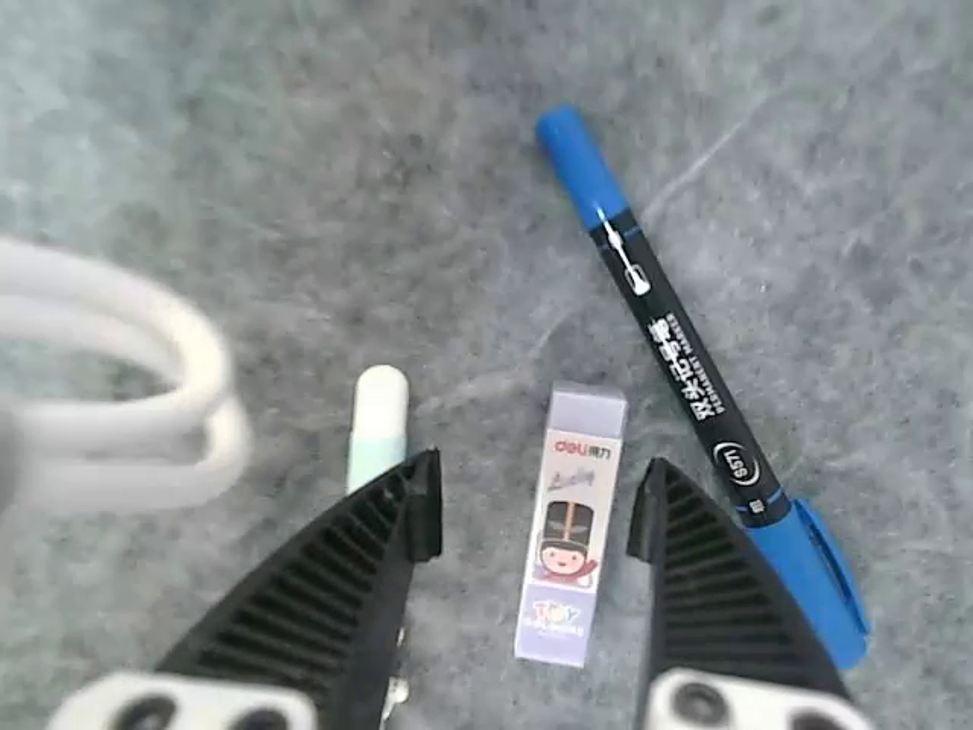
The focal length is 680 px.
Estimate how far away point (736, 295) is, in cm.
15.2
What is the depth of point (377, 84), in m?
0.148
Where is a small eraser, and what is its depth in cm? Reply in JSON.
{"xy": [570, 525], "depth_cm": 14.5}
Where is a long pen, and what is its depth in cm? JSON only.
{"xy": [377, 428], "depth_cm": 15.1}
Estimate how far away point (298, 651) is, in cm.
8.7
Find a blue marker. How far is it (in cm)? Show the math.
Position in the image: (692, 382)
Edge pixels: (540, 118), (863, 657)
Apparent span = √((863 − 540)² + (657 − 118)²) = 628 px
Actual span ≈ 13.7 cm
Distance from the camera = focal length × actual span ÷ apparent span = 680 × 13.7 ÷ 628 = 14.8 cm
